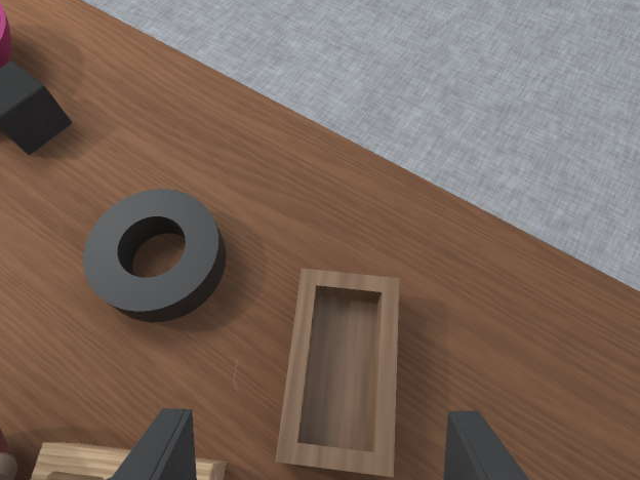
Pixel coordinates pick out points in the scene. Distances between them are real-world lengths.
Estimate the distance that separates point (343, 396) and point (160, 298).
9.1 cm
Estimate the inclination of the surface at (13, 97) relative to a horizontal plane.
1°
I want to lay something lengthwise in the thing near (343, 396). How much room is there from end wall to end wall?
6.4 cm
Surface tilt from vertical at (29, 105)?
1°
